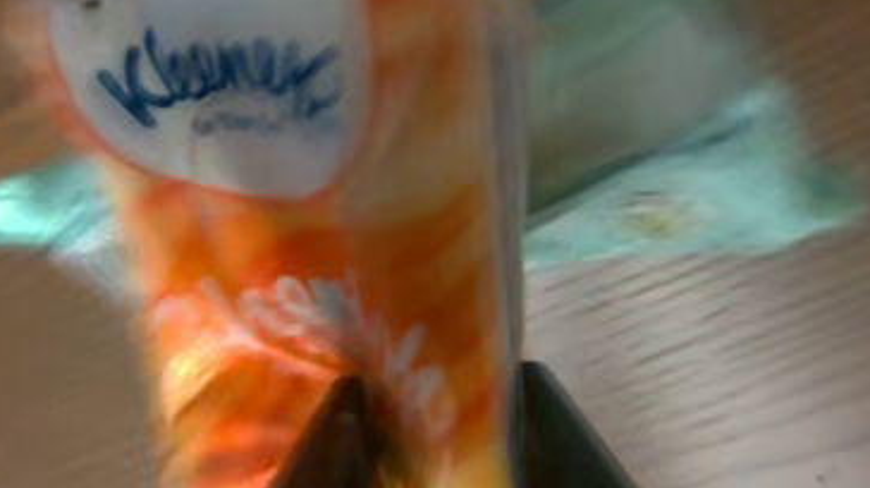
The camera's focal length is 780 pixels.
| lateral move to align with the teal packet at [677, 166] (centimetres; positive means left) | -3.8 |
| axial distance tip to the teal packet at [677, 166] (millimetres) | 33 |
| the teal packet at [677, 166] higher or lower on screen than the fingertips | higher |
